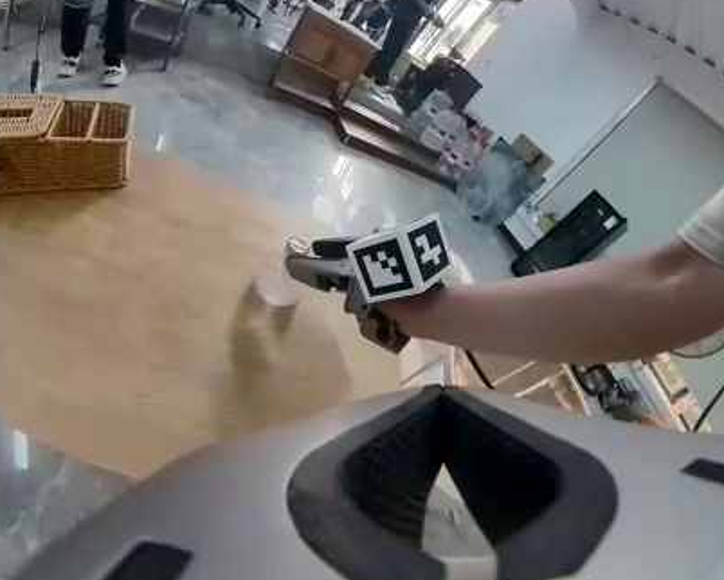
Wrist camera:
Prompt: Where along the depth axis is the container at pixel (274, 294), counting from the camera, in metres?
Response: 0.43m

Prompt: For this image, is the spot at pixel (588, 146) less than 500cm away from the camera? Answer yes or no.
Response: yes

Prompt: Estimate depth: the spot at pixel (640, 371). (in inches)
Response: 65in

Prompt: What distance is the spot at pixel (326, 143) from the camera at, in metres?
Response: 1.89m

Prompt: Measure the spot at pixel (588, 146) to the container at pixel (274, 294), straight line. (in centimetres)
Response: 318cm

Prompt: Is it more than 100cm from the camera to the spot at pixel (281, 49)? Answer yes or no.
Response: yes

